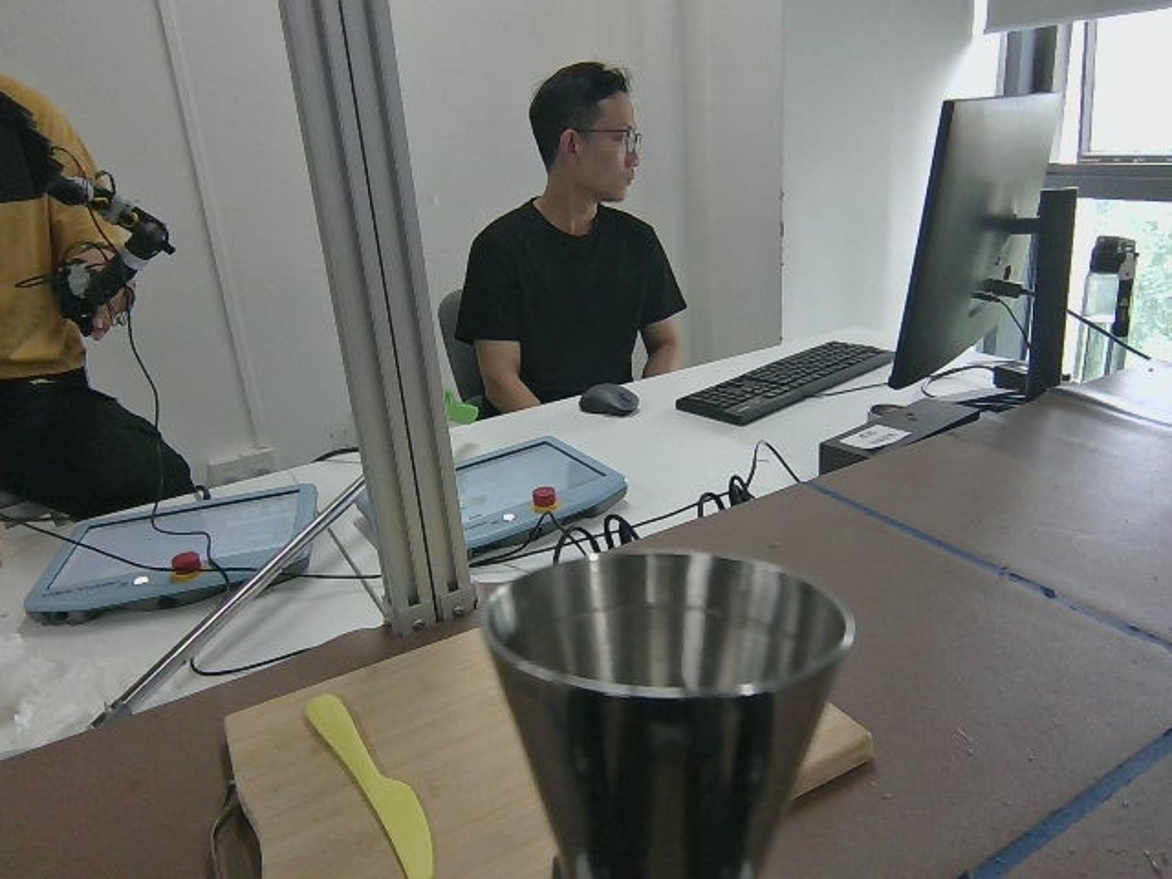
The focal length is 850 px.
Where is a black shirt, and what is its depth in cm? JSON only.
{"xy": [563, 293], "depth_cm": 180.3}
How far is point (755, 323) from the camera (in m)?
2.54
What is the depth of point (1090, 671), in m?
0.55
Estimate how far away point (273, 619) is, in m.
0.89
